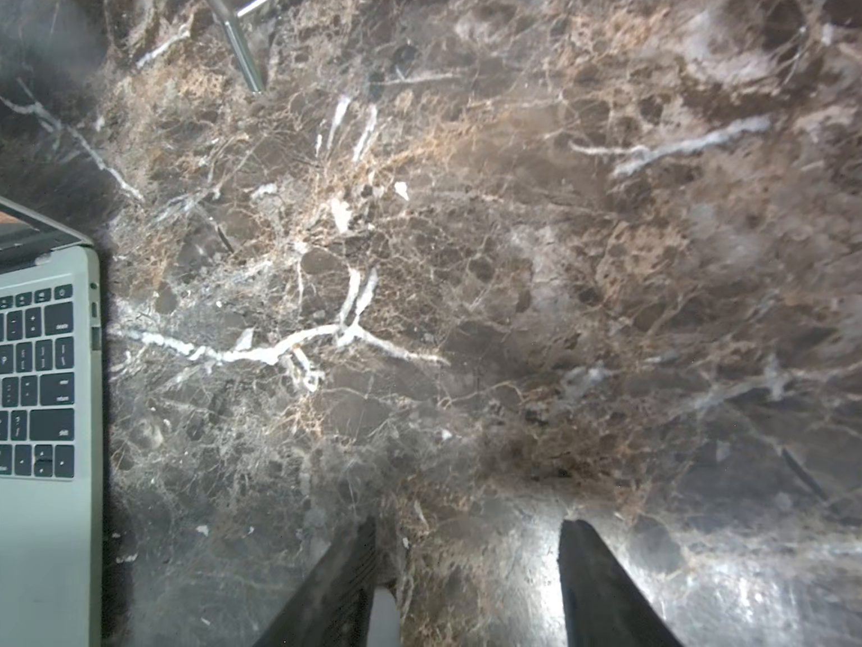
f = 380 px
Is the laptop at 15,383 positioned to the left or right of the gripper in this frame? left
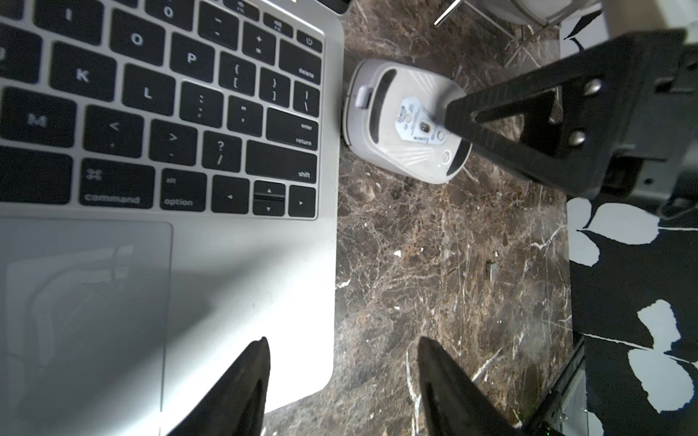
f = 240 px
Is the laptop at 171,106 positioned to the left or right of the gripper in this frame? left
